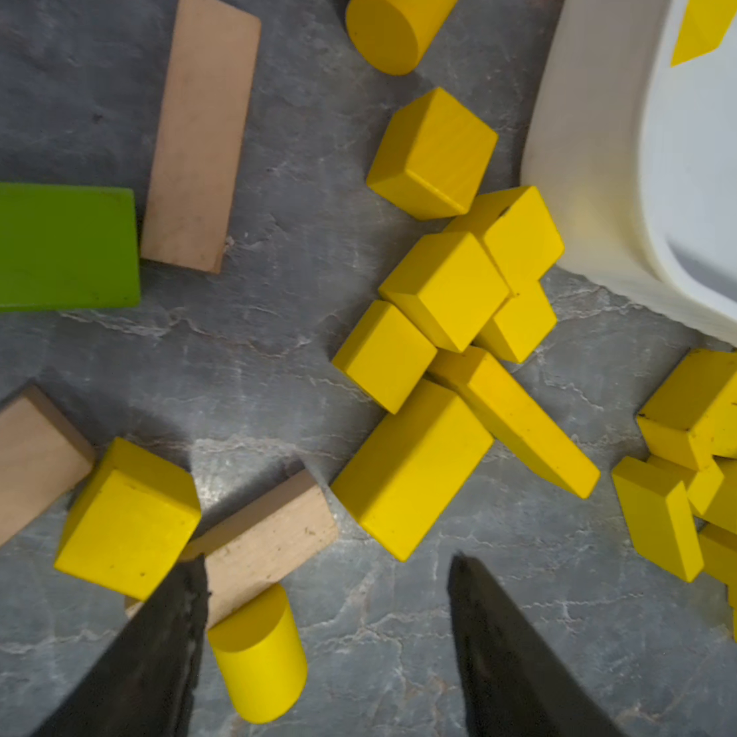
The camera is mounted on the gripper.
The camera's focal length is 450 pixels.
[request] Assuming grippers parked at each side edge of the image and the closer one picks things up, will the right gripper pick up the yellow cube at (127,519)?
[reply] no
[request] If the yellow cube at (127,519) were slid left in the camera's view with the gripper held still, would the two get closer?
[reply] no
